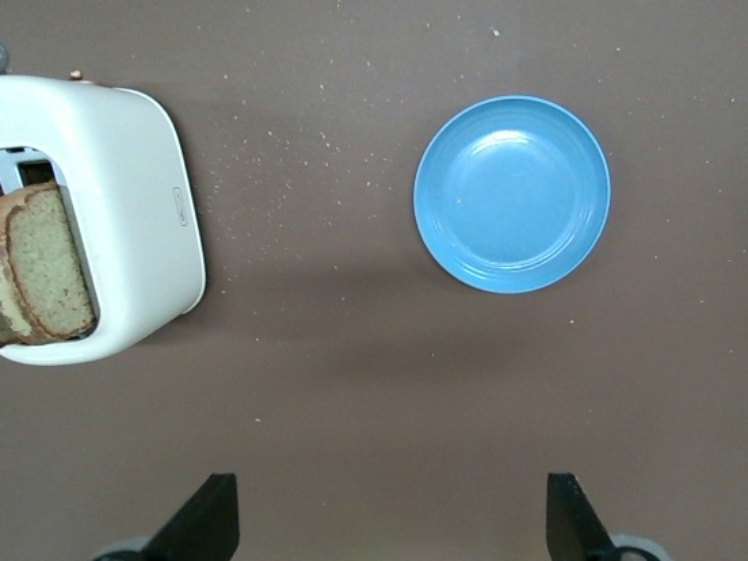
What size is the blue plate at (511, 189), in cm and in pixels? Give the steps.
True size ≈ 19.6 cm
Opposite edges: (511, 96), (511, 292)
Size in pixels = 292 - 96 = 196 px
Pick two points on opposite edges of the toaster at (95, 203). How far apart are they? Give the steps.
True size ≈ 22.3 cm
Opposite edges: (90, 83), (103, 357)
Size in pixels = √((103 - 90)² + (357 - 83)²) = 274 px
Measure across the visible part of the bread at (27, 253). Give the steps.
True size ≈ 10.3 cm
Opposite edges: (12, 193), (51, 341)
Size in pixels = √((51 - 12)² + (341 - 193)²) = 153 px
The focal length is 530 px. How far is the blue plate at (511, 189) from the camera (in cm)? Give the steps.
Distance from the camera = focal length × true size / size in pixels = 530 × 19.6 / 196 = 53.0 cm
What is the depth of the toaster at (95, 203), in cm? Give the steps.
Distance from the camera = focal length × true size / size in pixels = 530 × 22.3 / 274 = 43.1 cm
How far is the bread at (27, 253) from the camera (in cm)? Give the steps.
Distance from the camera = focal length × true size / size in pixels = 530 × 10.3 / 153 = 35.7 cm
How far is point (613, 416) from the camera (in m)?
0.618
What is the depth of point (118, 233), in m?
0.406
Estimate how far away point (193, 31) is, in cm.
50.7
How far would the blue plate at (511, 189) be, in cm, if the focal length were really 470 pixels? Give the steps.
Distance from the camera = focal length × true size / size in pixels = 470 × 19.6 / 196 = 47.0 cm
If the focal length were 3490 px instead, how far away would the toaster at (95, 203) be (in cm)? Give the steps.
Distance from the camera = focal length × true size / size in pixels = 3490 × 22.3 / 274 = 284.0 cm
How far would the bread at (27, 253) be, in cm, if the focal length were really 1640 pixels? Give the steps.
Distance from the camera = focal length × true size / size in pixels = 1640 × 10.3 / 153 = 110.4 cm
